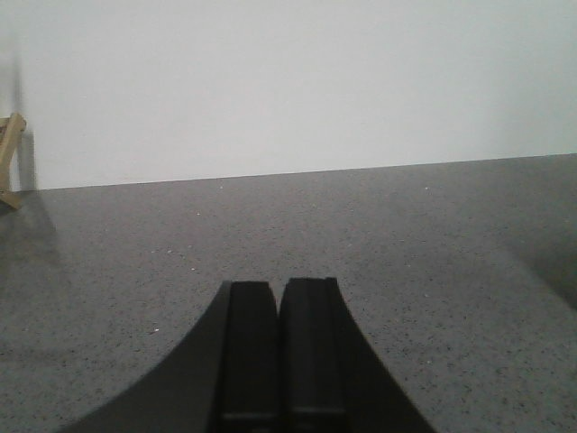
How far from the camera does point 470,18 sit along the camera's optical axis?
643 mm

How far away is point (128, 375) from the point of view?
29.2cm

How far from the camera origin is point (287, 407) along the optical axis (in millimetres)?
71

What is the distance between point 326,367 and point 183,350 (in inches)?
1.02

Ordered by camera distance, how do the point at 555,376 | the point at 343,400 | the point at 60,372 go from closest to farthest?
the point at 343,400, the point at 555,376, the point at 60,372

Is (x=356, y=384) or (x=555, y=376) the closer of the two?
(x=356, y=384)

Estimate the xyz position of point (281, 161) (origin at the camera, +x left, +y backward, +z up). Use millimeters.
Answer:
(-5, -711, 59)

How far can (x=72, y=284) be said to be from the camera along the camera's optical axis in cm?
41.3

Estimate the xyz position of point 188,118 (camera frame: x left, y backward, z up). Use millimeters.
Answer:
(138, -688, 123)

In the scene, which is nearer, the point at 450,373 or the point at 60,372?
the point at 450,373

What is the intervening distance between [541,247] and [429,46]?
35.5cm

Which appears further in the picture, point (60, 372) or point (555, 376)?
point (60, 372)

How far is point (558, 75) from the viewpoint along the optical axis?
0.669 m

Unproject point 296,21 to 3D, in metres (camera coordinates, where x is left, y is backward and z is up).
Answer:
(-0.025, -0.644, 0.255)

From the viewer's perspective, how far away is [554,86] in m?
0.675

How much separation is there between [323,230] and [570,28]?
0.493 meters

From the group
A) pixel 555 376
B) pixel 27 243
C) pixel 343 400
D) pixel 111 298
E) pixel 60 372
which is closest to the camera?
pixel 343 400

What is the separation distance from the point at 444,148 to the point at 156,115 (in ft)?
1.485

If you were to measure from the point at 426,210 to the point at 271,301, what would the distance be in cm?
46.3

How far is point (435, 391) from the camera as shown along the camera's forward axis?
0.261 meters

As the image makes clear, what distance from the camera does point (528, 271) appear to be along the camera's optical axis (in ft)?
1.254

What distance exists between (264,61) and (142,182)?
27.2 centimetres

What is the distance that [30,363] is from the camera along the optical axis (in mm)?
310
